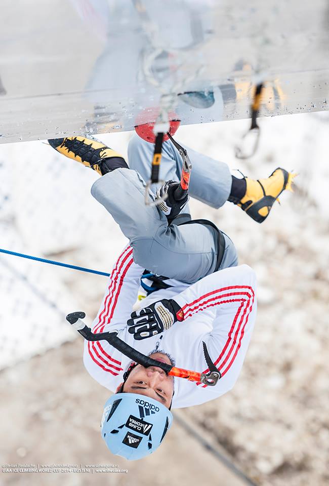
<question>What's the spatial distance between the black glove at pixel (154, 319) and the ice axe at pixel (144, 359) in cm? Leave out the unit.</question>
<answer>13</answer>
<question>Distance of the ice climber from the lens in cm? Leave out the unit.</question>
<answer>246</answer>
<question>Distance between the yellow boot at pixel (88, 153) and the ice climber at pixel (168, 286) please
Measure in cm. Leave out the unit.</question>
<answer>52</answer>
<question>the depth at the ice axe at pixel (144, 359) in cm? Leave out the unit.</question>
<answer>225</answer>
